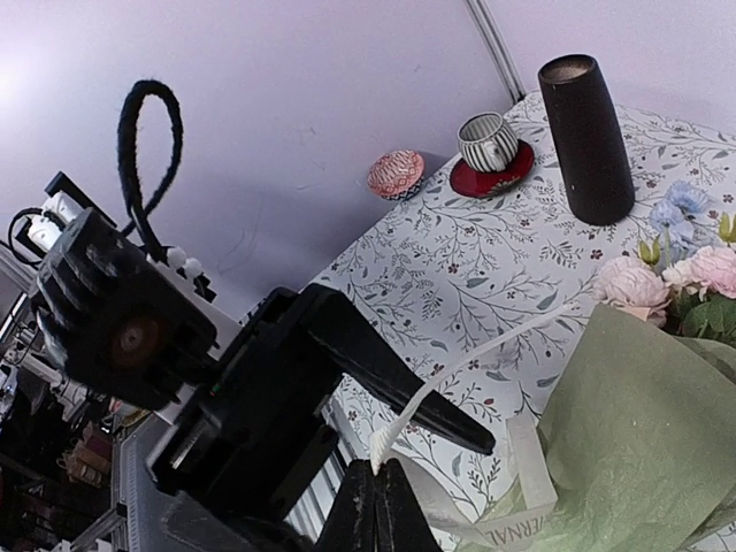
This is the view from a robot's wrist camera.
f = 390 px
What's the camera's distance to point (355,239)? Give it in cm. I'd estimate 82.4 centimetres.
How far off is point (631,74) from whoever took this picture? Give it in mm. Looks like 499 millimetres.
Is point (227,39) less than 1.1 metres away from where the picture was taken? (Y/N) Y
